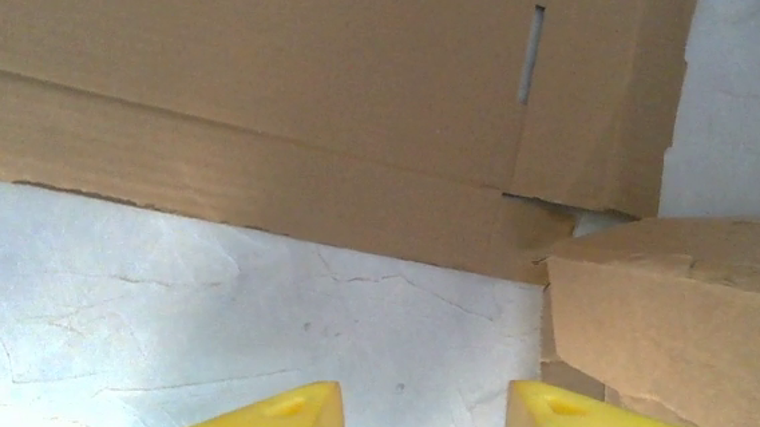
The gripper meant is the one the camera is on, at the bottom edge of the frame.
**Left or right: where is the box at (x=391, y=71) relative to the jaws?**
Pretty sure it's left.

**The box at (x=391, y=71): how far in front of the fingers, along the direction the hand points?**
About 8.5 in.

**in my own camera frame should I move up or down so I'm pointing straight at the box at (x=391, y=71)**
Up, in the camera frame.

